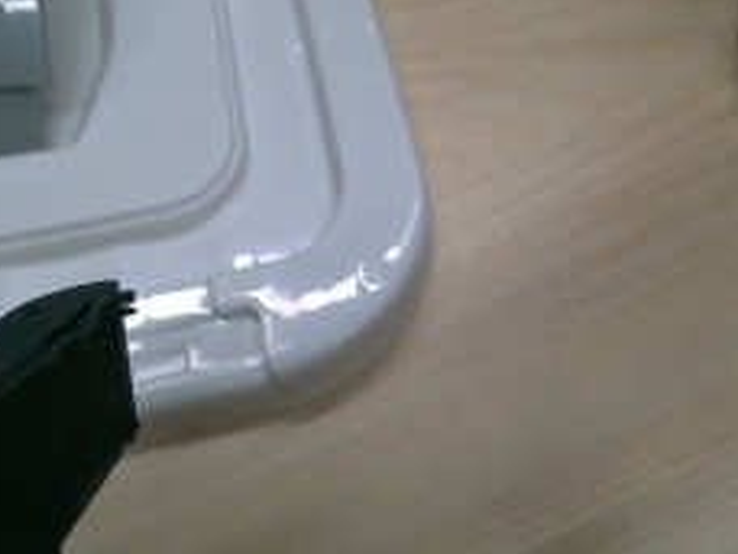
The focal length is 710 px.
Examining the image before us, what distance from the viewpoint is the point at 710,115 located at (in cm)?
16.9

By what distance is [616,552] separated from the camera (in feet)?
0.406

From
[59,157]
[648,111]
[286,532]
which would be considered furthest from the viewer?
[648,111]

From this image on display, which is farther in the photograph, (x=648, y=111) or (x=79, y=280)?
(x=648, y=111)

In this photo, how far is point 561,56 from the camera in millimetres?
176

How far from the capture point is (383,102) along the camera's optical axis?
0.154 metres

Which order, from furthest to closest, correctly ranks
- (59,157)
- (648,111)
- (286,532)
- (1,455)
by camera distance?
(648,111), (59,157), (286,532), (1,455)

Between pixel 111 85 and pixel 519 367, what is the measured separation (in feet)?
0.349

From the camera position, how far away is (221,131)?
0.495 feet

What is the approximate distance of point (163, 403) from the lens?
4.97 inches

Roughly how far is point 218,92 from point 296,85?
0.018 meters

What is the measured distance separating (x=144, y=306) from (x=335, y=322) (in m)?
0.036

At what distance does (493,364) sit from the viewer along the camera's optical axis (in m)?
0.139

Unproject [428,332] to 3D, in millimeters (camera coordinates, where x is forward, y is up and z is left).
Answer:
(142, -11, -12)

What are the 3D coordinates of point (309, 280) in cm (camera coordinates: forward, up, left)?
(13.4, -0.1, 1.1)

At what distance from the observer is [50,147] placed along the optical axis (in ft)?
0.490

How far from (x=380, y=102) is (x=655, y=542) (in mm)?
104

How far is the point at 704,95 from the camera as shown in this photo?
0.563 ft

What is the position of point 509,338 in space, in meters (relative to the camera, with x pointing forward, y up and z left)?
(0.142, -0.012, -0.029)

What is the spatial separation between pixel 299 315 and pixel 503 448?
46 millimetres

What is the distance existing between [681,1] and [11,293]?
0.587 ft

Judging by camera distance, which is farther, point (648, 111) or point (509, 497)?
point (648, 111)

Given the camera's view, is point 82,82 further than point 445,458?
Yes
